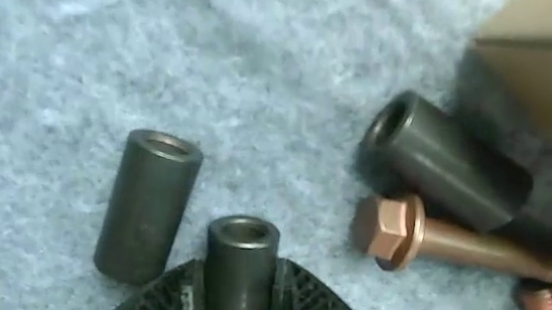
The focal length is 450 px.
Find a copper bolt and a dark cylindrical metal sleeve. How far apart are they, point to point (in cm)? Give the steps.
Copper bolt: pixel (394, 229), depth ≈ 10.4 cm
Dark cylindrical metal sleeve: pixel (161, 163), depth ≈ 9.9 cm
Difference across the image ≈ 5.4 cm
Depth difference = 10.4 - 9.9 = 0.5 cm
Distance = √(difference across the image² + depth difference²) = √(5.4² + 0.5²) = 5.4 cm
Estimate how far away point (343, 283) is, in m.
0.125
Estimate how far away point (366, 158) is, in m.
0.113
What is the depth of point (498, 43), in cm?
9.2
